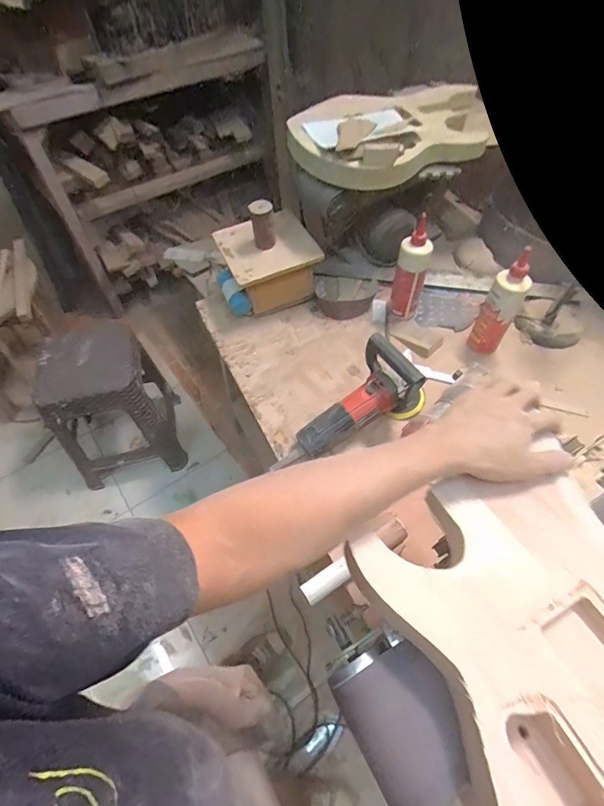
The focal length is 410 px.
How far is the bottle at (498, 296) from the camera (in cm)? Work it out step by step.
Edges: (530, 246), (478, 353)
Physical size ≈ 24.1 cm
Size in the image = sqrt((530 - 478)^2 + (353 - 246)^2) = 119 px
Depth = focal length * physical size / size in the image = 410 * 24.1 / 119 = 83.0 cm
